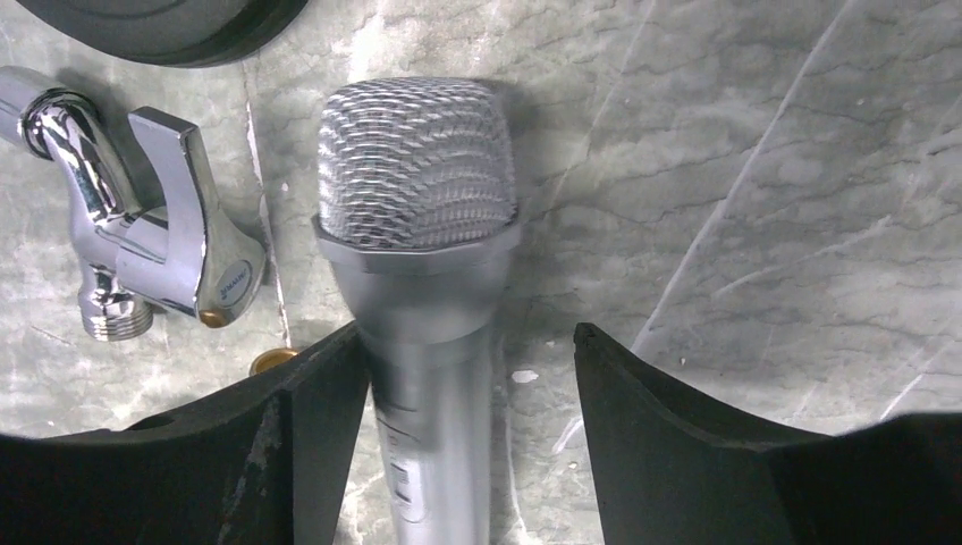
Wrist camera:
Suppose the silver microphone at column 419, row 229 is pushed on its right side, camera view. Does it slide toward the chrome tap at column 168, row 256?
Yes
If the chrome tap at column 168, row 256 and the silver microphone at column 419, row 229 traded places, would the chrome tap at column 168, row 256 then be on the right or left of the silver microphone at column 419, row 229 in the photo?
Right
